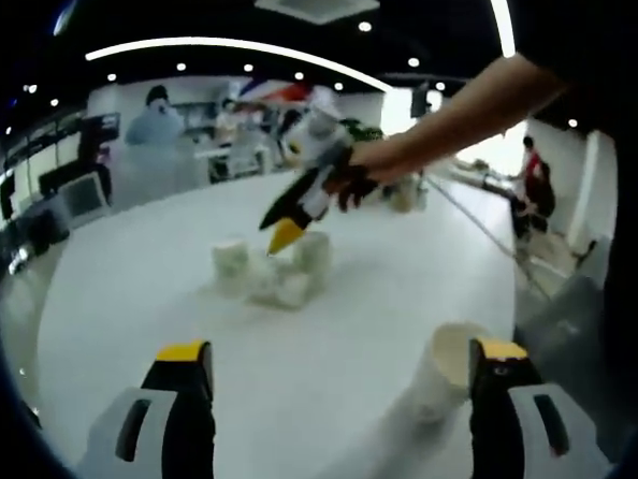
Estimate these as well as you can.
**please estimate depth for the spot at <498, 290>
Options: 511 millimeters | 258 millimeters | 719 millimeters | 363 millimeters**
363 millimeters

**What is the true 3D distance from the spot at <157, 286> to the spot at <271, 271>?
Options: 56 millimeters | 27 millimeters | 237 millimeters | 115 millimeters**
237 millimeters

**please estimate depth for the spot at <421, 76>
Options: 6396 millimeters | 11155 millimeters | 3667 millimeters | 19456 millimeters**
3667 millimeters

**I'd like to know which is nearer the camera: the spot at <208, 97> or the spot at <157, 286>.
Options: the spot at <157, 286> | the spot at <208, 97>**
the spot at <157, 286>

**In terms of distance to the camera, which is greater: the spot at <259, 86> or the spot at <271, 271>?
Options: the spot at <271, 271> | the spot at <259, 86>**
the spot at <259, 86>

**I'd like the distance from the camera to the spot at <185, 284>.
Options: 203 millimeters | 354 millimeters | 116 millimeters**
354 millimeters

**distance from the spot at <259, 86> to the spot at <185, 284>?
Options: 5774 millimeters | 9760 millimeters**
5774 millimeters

